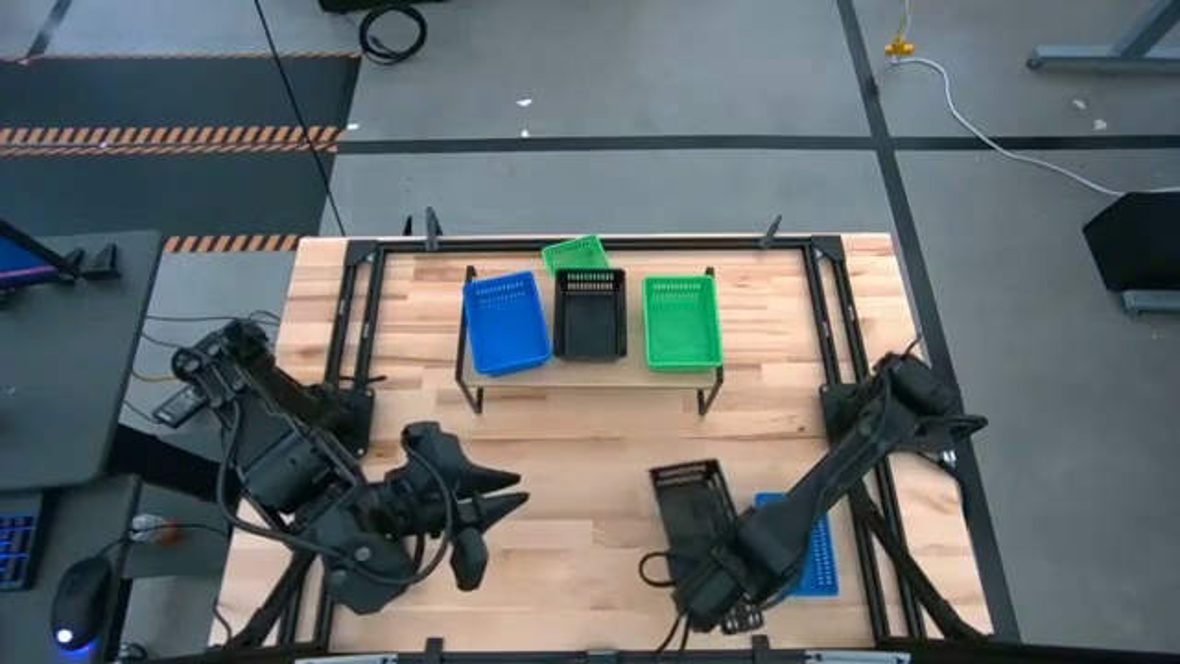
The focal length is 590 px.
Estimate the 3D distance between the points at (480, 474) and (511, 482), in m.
0.040
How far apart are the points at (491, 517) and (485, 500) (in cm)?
2.6
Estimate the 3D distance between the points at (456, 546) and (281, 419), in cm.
19.1
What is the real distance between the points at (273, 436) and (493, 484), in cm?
22.4
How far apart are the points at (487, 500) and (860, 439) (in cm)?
39.2
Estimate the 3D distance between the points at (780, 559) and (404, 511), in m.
0.379
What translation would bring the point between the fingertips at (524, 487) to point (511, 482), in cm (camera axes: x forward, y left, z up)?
0.4, 1.5, 0.5
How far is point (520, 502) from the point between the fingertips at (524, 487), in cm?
2.2
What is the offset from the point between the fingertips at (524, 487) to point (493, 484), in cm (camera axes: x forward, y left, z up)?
-0.4, 3.3, 0.5
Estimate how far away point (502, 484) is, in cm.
63.8
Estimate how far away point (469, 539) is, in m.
0.527
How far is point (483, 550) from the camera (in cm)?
52.2
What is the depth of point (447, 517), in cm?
56.6
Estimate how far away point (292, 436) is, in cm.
50.0
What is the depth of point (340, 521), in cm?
48.1
